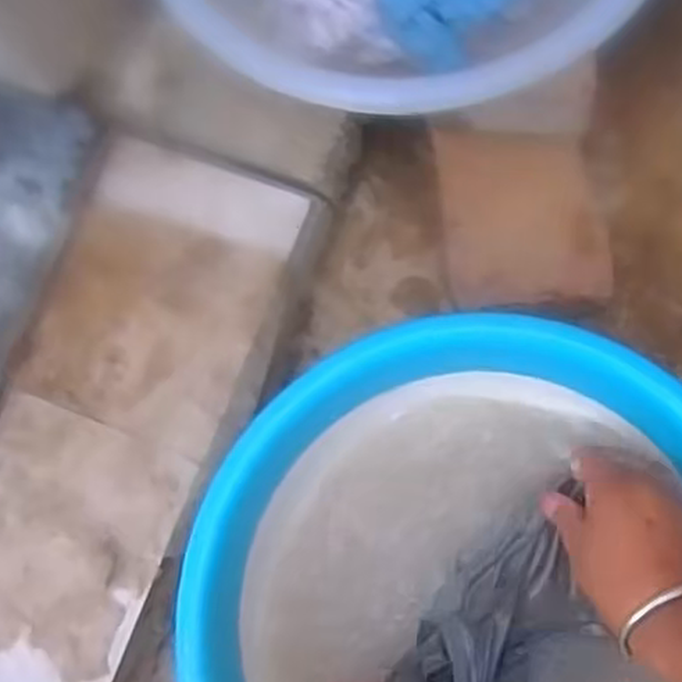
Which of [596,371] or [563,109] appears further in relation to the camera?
[563,109]

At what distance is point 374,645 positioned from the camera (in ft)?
1.907

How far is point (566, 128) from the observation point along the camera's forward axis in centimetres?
61.6

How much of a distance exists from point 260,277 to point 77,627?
24.6 centimetres

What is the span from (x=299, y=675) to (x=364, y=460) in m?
0.144

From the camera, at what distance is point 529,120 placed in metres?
0.625

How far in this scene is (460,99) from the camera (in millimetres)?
540

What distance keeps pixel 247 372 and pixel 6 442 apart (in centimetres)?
16.2

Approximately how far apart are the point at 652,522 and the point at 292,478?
0.240m

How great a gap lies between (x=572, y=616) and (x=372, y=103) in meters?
0.347

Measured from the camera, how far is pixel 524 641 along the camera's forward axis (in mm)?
569

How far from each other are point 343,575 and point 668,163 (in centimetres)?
38.5

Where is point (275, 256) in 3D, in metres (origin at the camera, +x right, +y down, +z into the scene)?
(-0.041, -0.055, 0.586)

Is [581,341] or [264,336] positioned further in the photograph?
[264,336]

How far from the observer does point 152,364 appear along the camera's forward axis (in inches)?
22.95

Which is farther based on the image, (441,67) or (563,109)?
(563,109)

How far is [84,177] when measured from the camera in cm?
61.4

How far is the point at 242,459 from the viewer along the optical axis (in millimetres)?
531

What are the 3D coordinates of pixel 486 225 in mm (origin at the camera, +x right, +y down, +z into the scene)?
(101, -79, 614)

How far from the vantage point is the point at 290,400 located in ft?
1.751

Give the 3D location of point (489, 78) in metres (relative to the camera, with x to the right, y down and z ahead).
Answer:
(0.089, -0.156, 0.532)
